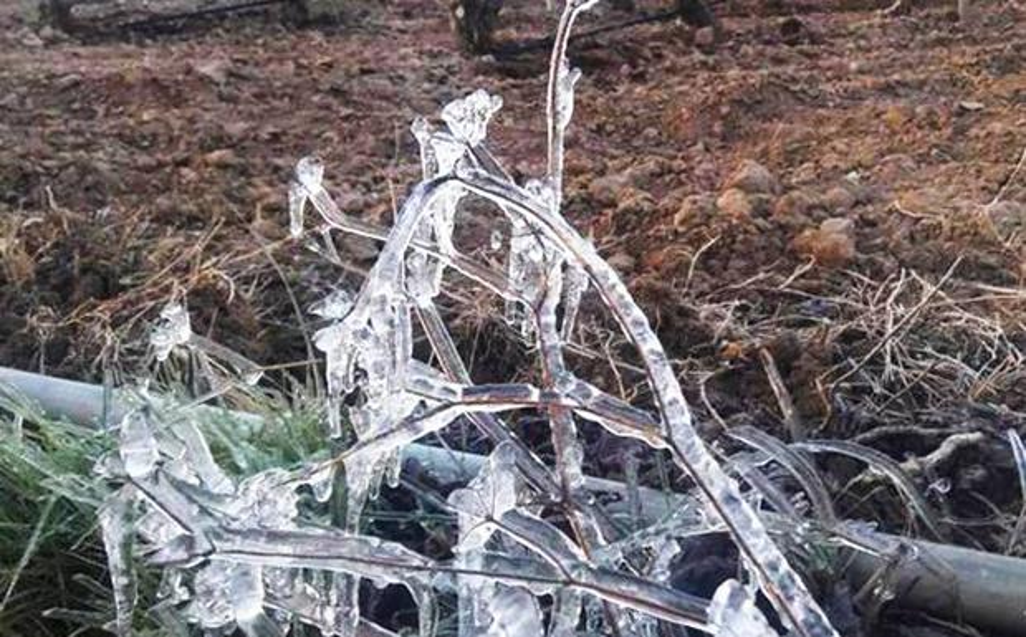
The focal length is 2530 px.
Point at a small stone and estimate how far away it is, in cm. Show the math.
Position in the image: (828, 242)
Edge pixels: (793, 247), (854, 239)
Span in pixels = sqrt((854 - 793)**2 + (247 - 239)**2) = 62 px
Physical span ~ 5.0 cm
Depth = focal length * physical span / span in pixels = 2530 * 5.0 / 62 = 204.0 cm
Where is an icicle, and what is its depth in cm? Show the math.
Position in the image: (138, 445)
Edge pixels: (134, 411), (143, 477)
Span in pixels = sqrt((143 - 134)**2 + (477 - 411)**2) = 67 px
Physical span ~ 3.1 cm
Depth = focal length * physical span / span in pixels = 2530 * 3.1 / 67 = 117.1 cm
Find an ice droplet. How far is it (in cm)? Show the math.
Position in the image: (470, 116)
Edge pixels: (450, 131), (498, 96)
Span in pixels = sqrt((498 - 450)**2 + (131 - 96)**2) = 59 px
Physical span ~ 3.0 cm
Depth = focal length * physical span / span in pixels = 2530 * 3.0 / 59 = 128.6 cm
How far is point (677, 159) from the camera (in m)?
2.357
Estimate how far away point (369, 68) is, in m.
2.748
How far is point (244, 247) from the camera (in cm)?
218.6
